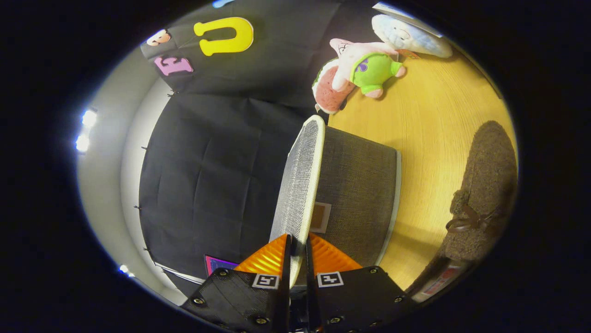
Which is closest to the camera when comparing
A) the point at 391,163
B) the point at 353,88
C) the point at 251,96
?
the point at 391,163

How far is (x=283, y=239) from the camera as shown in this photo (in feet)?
0.419

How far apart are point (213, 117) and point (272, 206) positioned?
0.799 m

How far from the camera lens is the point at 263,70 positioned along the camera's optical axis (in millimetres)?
558

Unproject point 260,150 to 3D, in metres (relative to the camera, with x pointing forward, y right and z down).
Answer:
(0.930, -0.253, -0.160)

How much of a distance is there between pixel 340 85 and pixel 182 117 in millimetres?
1114

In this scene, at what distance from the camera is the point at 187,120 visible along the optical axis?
81.3 cm

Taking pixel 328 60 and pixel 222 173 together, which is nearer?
pixel 328 60

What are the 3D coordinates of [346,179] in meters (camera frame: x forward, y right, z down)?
(0.180, 0.057, 0.009)

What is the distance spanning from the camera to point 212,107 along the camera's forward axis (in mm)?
858

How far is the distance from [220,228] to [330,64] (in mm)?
1120

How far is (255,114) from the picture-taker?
3.053 feet

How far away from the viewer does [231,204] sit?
34.12 inches

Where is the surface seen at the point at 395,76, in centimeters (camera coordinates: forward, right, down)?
(20.5, 20.2, -23.2)

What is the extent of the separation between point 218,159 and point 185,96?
710mm

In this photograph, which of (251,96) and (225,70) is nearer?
(225,70)

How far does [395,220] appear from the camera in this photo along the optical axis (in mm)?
201

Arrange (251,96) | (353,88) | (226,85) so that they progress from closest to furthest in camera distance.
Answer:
(353,88), (226,85), (251,96)

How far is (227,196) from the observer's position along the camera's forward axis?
2.837 ft

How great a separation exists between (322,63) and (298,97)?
34.9 centimetres

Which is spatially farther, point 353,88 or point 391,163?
point 353,88

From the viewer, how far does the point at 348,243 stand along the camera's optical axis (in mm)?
173

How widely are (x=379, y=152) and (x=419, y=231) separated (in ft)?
0.491
